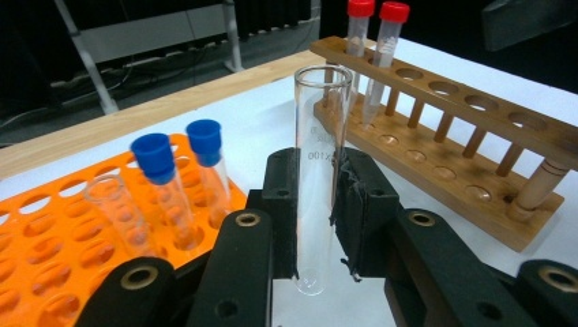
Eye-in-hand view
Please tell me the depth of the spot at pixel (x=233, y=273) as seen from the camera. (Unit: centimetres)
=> Approximately 5.3 cm.
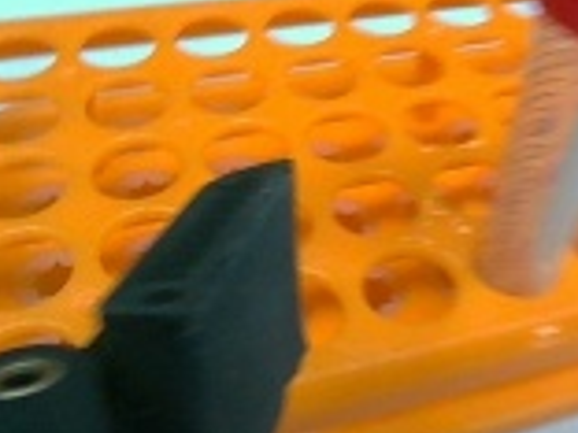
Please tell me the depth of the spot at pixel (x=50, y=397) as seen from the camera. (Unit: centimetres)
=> Approximately 7.0 cm.
